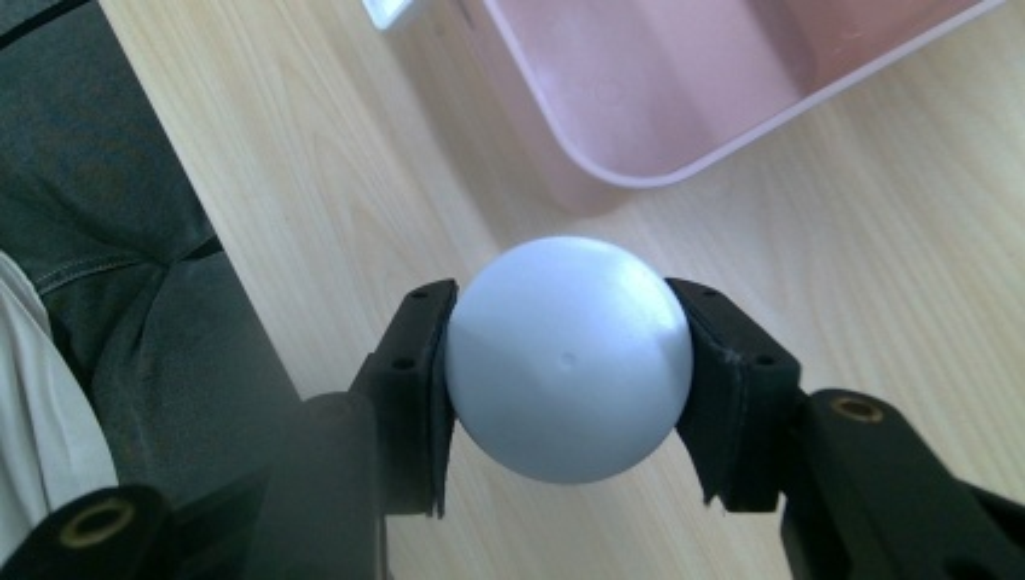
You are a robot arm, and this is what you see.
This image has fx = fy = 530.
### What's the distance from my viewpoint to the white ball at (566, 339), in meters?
It's 0.083 meters away.

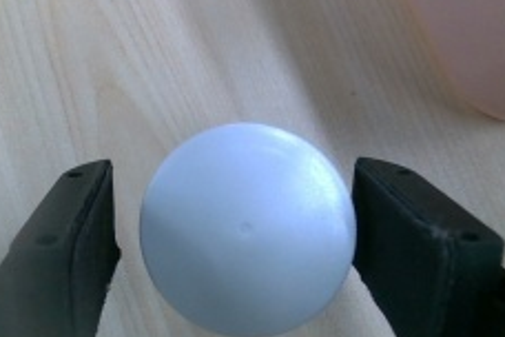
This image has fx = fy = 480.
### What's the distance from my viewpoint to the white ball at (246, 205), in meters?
It's 0.083 meters away.

